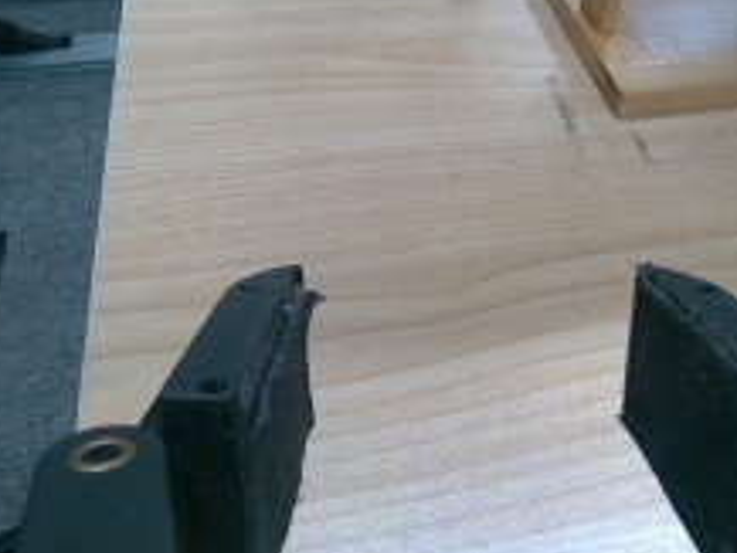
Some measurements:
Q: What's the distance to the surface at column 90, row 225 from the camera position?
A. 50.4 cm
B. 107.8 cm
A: B. 107.8 cm
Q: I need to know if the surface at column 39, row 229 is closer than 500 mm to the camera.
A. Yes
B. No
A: B. No
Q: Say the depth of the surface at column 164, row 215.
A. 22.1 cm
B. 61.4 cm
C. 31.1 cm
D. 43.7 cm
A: A. 22.1 cm
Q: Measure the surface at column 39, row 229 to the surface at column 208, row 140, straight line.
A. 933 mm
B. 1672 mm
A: A. 933 mm
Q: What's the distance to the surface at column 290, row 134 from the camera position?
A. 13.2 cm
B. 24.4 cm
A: B. 24.4 cm
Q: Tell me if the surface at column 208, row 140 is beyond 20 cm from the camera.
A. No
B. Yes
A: B. Yes
